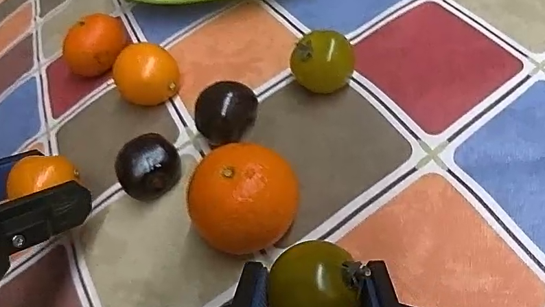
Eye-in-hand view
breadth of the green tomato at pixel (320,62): 3 cm
